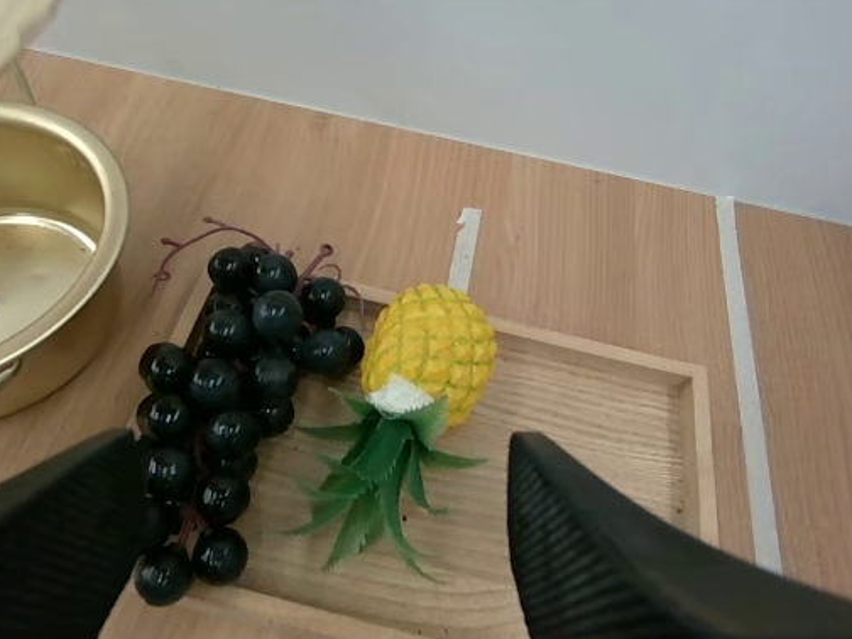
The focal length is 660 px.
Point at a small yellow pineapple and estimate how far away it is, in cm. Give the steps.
Location: (430, 350)
Edges: (374, 325), (490, 373)
Size in pixels = sqrt((490 - 374)^2 + (373 - 325)^2) = 126 px
Physical size: about 5.4 cm
Depth = focal length * physical size / size in pixels = 660 * 5.4 / 126 = 28.3 cm
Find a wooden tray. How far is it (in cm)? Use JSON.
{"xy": [599, 413], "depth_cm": 32.5}
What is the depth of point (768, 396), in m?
0.35
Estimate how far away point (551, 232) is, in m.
0.40
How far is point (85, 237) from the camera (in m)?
0.36
